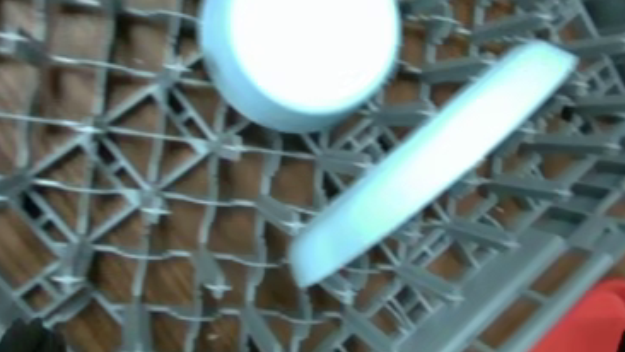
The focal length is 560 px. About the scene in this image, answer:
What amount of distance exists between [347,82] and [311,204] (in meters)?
0.12

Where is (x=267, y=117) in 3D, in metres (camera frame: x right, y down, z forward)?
(-0.026, -0.035, 0.326)

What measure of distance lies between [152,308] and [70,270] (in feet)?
0.18

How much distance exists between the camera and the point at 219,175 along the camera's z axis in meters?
0.38

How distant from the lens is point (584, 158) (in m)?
0.47

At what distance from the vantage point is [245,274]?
38.9 centimetres

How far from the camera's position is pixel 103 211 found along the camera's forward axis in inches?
14.08

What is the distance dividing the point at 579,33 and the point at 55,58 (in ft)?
1.32

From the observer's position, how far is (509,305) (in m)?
0.38

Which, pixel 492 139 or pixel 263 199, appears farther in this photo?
pixel 263 199

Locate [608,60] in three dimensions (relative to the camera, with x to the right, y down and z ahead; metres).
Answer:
(0.256, -0.099, 0.462)

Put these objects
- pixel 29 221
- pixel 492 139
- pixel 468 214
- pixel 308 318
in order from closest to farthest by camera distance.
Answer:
1. pixel 492 139
2. pixel 29 221
3. pixel 308 318
4. pixel 468 214

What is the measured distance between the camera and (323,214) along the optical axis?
0.785 ft

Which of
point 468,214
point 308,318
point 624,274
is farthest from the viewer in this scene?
point 624,274

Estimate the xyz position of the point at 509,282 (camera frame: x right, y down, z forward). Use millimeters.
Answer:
(144, 78, 398)

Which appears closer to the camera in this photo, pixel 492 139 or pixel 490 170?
pixel 492 139

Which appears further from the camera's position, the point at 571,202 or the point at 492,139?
the point at 571,202

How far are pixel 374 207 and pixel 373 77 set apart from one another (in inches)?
4.52

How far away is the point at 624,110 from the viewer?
0.44 m

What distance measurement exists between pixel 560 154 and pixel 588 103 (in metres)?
0.05

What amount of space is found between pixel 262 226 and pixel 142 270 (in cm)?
8.3

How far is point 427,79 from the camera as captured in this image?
0.41 metres

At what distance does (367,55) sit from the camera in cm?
30.6
